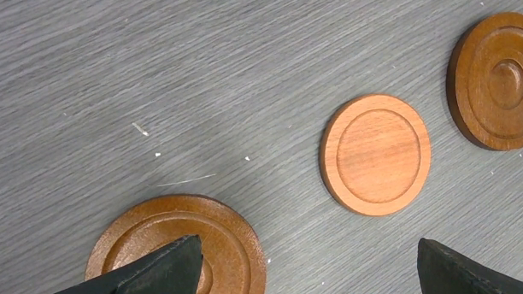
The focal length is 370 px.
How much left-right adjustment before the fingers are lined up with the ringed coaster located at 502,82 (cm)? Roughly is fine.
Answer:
Right by 16 cm.
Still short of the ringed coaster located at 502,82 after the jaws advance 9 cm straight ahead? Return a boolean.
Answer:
True
